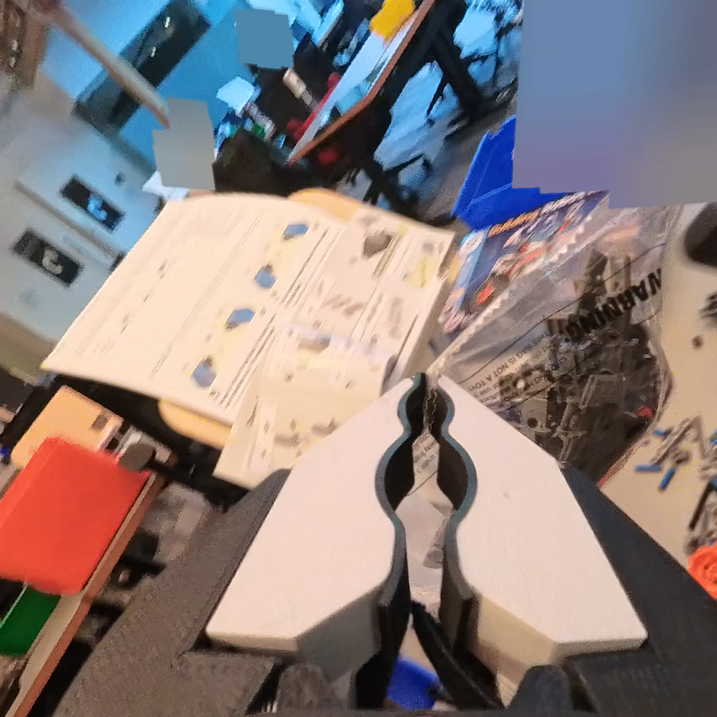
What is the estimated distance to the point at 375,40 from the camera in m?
3.004

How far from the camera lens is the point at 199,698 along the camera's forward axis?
5.5 centimetres

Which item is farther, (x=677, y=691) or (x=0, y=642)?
(x=0, y=642)

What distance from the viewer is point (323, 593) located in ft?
0.219

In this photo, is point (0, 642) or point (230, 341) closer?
point (230, 341)

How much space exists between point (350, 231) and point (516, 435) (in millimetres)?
523

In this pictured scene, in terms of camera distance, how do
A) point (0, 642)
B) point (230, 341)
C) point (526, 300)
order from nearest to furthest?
point (526, 300) < point (230, 341) < point (0, 642)

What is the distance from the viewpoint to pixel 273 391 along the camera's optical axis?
475mm

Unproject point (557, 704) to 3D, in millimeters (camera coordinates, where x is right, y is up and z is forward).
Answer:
(24, -42, 47)

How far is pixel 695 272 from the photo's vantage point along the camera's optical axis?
49.5cm

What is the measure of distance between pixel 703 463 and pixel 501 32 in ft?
11.613

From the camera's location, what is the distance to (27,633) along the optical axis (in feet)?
4.887

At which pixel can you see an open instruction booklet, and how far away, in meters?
(259,297), 0.554 meters

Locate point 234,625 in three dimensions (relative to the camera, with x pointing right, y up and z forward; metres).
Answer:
(-0.017, -0.038, 0.064)

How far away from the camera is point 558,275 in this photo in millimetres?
144

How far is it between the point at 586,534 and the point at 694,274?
562mm

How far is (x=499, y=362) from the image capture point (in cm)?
14.5

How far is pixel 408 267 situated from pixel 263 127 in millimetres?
4547
